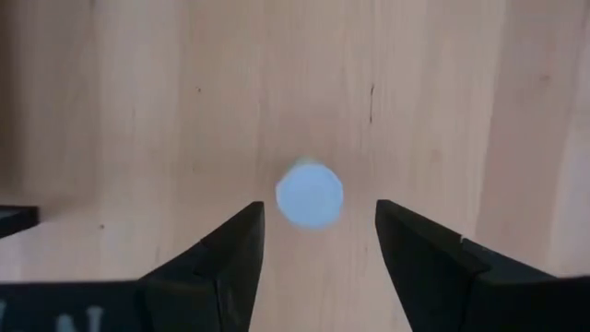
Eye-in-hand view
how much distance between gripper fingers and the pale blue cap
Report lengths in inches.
That's about 0.6 inches.
